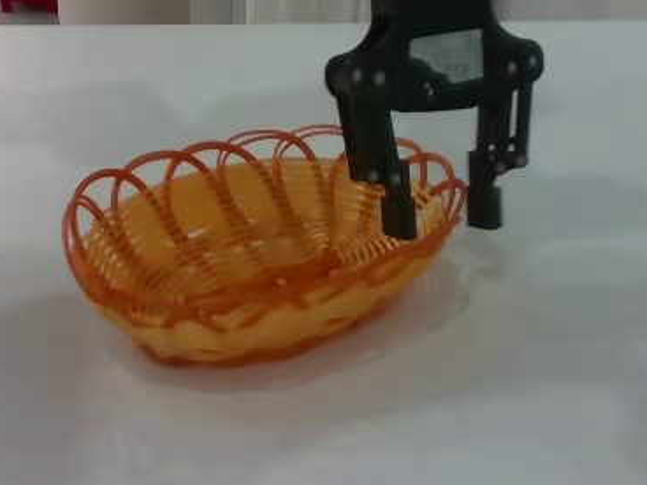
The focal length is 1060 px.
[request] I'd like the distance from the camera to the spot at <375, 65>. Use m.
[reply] The spot at <375, 65> lies at roughly 0.394 meters from the camera.
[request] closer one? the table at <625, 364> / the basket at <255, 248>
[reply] The table at <625, 364> and the basket at <255, 248> differ in depth, and the closer of them is the table.
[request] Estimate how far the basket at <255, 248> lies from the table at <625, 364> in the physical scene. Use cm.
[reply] Going straight from the table at <625, 364> to the basket at <255, 248> covers 16.7 centimeters.
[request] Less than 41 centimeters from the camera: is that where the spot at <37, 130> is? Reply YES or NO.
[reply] NO
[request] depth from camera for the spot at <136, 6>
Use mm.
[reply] From the viewpoint of this photo, the spot at <136, 6> is 2170 millimeters away.
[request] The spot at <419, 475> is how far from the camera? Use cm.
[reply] Looking through the camera, the spot at <419, 475> is about 35.7 centimeters away.
